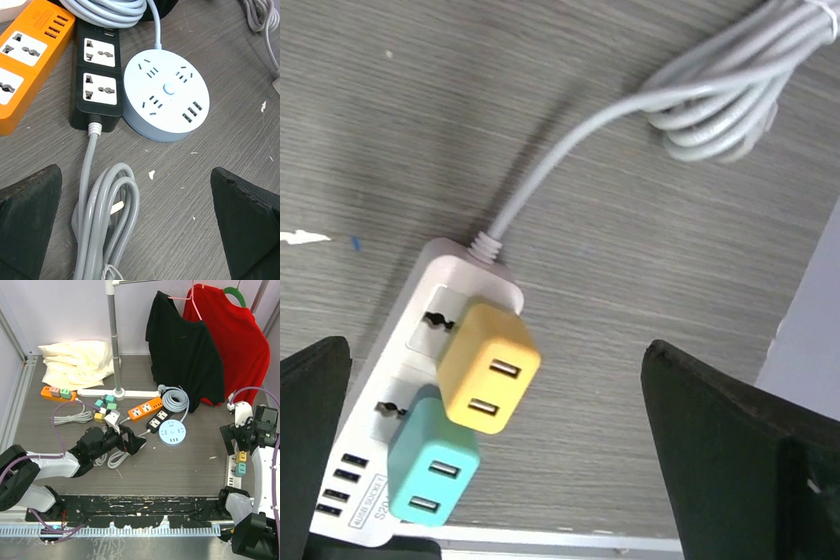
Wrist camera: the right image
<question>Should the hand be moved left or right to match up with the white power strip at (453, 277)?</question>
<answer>left</answer>
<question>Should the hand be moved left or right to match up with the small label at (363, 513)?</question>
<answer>left</answer>
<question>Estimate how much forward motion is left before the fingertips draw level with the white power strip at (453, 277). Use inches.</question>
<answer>2.5 in</answer>
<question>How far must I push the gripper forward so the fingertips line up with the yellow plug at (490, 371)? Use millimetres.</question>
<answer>15 mm</answer>
